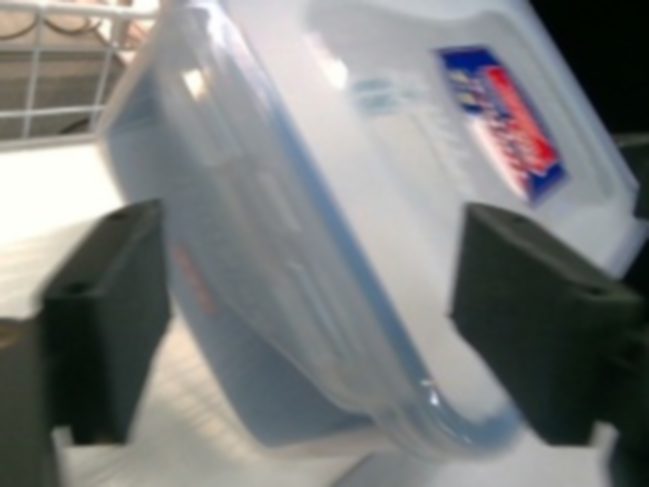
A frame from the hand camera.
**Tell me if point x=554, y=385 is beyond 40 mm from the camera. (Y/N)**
Y

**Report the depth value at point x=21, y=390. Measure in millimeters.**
59

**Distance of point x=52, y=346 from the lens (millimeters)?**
72

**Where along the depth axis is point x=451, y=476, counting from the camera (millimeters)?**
431

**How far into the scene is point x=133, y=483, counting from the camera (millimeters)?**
296

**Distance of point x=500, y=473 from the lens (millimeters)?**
457

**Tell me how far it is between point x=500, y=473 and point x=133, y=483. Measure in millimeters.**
309

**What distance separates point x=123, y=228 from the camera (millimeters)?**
94

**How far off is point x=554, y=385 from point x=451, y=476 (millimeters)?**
387

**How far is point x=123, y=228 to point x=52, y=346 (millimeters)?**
28

